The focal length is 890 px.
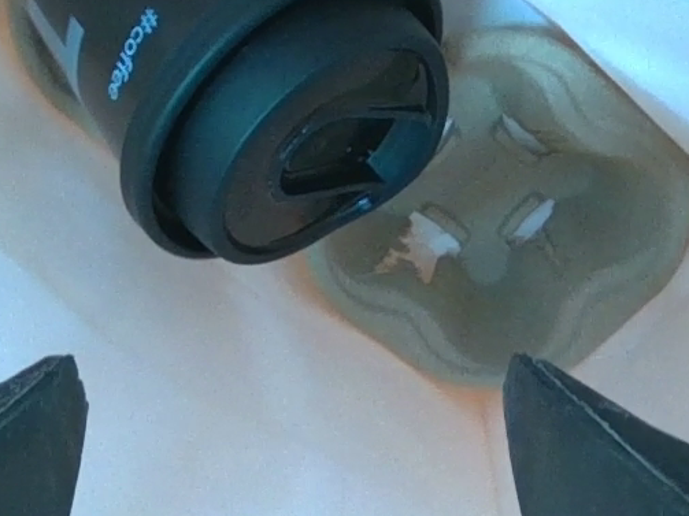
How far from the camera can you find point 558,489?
0.396 ft

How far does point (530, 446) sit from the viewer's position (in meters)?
0.136

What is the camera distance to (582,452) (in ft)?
0.361

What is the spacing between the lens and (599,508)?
0.105 meters

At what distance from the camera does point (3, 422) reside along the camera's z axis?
0.355ft

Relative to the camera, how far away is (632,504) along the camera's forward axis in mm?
95
